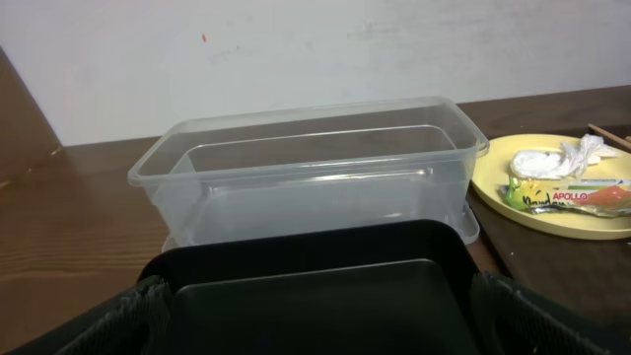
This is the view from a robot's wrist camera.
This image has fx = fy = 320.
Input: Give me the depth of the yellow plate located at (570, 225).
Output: 12.0 in.
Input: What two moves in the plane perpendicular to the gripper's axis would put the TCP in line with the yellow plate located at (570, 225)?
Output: Right by 9.6 in, then down by 4.0 in.
